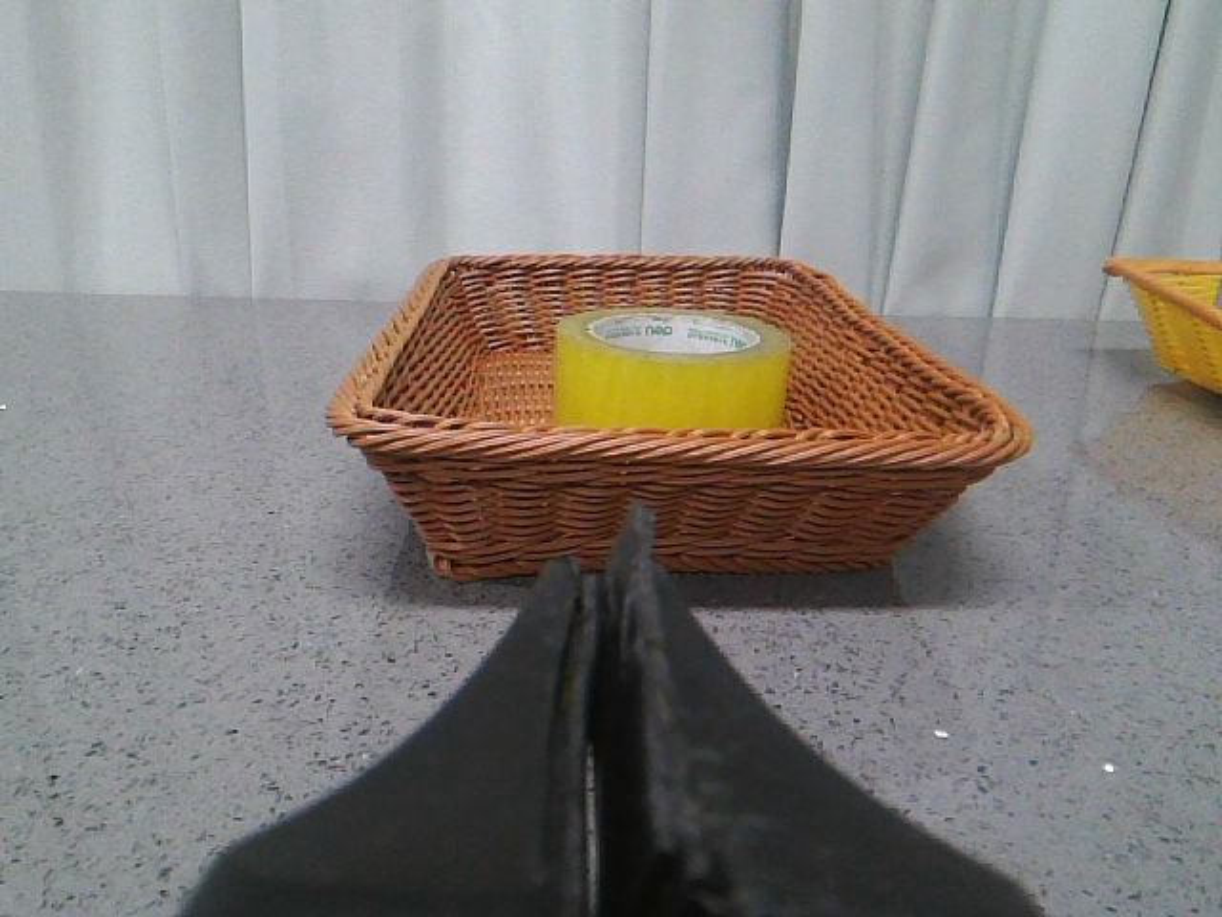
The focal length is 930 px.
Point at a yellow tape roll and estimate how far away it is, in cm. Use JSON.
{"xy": [634, 367], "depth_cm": 39.3}
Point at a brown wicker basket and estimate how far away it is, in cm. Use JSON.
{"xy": [863, 505], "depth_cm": 31.7}
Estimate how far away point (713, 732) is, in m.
0.078
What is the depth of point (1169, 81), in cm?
74.8
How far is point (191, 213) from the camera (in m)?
0.742
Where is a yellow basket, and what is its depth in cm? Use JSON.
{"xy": [1173, 291], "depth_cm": 56.2}
